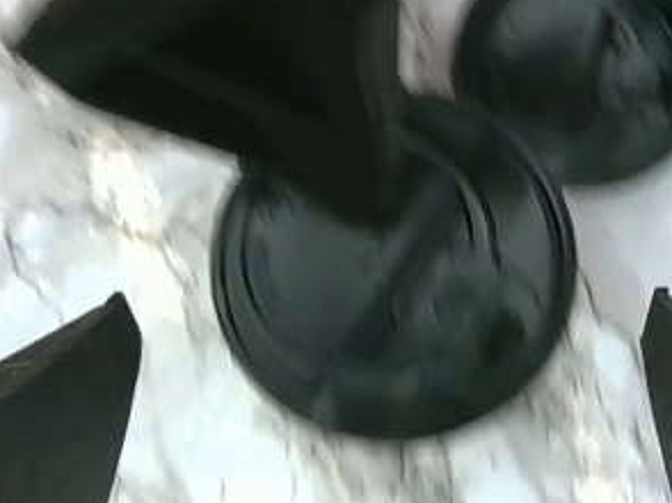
depth reading for the spot at pixel x=284, y=446 = 13.2 inches.
farther of the spot at pixel x=430, y=501 and the spot at pixel x=346, y=92 = The spot at pixel x=430, y=501.
the spot at pixel x=430, y=501 distance from the spot at pixel x=346, y=92 = 8.2 inches.
range to the spot at pixel x=668, y=35 = 12.2 inches.
farther item, the spot at pixel x=243, y=129 vs the spot at pixel x=417, y=449 = The spot at pixel x=417, y=449.
the spot at pixel x=353, y=186 distance from lens = 7.3 inches.
